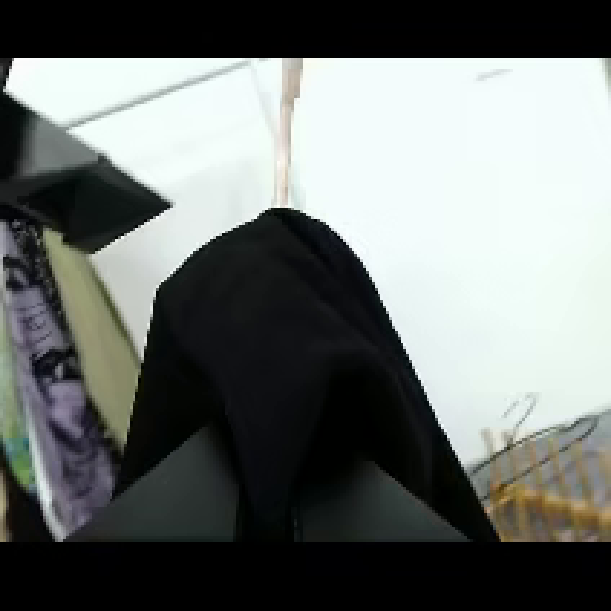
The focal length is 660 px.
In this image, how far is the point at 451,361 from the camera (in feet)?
3.889

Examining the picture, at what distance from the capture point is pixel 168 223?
1.085 meters

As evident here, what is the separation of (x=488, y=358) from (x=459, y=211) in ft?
0.870

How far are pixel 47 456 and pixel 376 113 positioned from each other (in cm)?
76.8

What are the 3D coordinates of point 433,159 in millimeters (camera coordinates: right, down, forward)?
(220, -251, 1173)

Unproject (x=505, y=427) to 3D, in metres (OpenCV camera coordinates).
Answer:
(0.358, 0.220, 1.203)

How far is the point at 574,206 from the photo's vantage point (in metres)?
1.220

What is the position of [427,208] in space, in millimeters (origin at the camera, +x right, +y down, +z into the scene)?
(212, -167, 1174)

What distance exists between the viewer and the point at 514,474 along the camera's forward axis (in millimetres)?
1052

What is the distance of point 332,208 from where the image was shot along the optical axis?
1144 mm

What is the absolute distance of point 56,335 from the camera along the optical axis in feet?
3.290

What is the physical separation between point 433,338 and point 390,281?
5.05 inches

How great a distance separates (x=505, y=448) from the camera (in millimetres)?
1164

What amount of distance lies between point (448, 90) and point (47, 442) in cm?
87.3

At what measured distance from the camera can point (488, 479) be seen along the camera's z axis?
3.482 feet

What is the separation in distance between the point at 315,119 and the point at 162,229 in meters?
0.318

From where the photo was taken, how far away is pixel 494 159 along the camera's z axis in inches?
46.95

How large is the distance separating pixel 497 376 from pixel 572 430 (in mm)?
150
